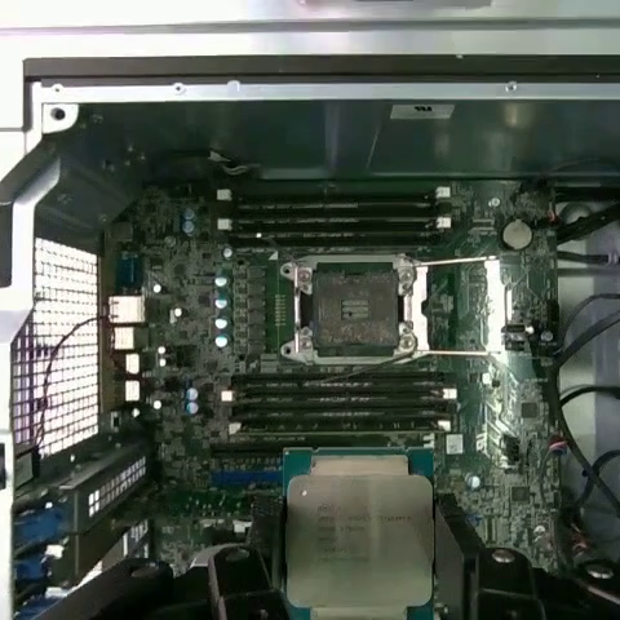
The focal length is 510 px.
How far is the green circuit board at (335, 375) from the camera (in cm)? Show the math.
Actual size ≈ 27.0 cm
Edge pixels: (144, 376), (532, 374)
Size in the image = sqrt((532 - 144)^2 + (376 - 374)^2) = 388 px
Distance = focal length * actual size / size in the image = 510 * 27.0 / 388 = 35.5 cm
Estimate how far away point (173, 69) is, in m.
0.209
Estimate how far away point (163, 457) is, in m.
0.356
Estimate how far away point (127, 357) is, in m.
0.339
